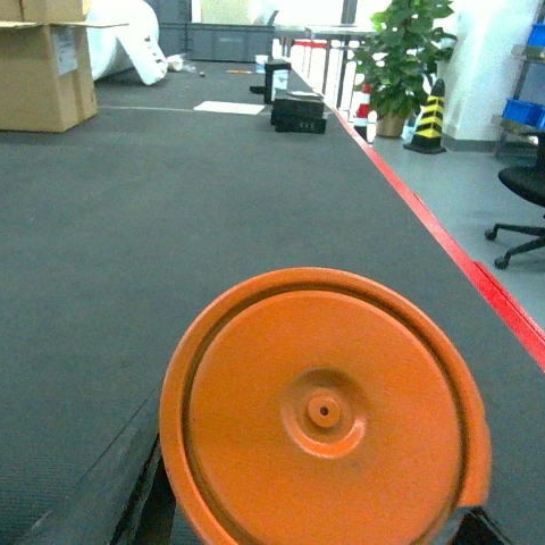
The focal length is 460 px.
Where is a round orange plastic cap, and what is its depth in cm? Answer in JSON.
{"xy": [323, 417], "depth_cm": 6.7}
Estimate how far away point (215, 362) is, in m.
0.069
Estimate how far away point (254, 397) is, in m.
0.068
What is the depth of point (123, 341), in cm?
45.4
